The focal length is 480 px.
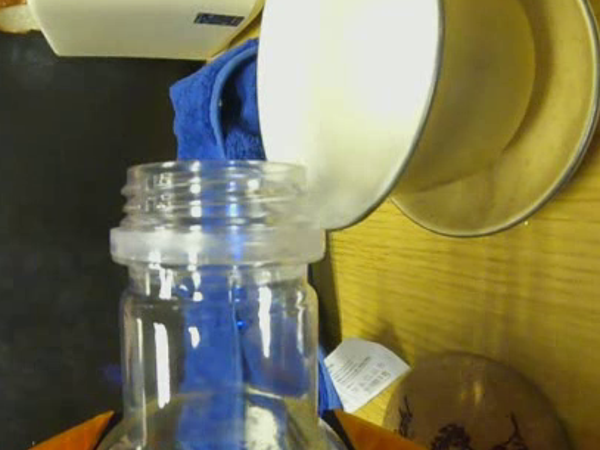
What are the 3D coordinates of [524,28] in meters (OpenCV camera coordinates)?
(0.059, -0.055, 0.101)

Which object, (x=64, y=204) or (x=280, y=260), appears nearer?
(x=280, y=260)

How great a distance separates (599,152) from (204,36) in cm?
29.2

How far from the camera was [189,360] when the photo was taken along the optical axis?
0.081m

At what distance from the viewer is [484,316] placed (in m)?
0.154

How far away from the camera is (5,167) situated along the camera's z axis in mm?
359

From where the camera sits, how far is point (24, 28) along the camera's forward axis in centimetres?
30.8

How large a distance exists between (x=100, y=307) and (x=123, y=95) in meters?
0.233

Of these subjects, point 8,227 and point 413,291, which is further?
point 8,227

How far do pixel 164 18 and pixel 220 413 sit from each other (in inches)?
11.24

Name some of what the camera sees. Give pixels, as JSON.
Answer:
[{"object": "teacup", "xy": [379, 56]}]

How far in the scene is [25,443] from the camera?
1.289ft

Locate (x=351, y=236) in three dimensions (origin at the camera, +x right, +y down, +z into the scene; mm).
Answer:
(26, 7, 231)

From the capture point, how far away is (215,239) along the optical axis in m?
0.078

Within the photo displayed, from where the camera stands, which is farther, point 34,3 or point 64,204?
point 64,204

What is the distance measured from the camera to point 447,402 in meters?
0.159

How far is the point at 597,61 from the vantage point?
8.8 cm

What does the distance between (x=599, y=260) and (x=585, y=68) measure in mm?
58
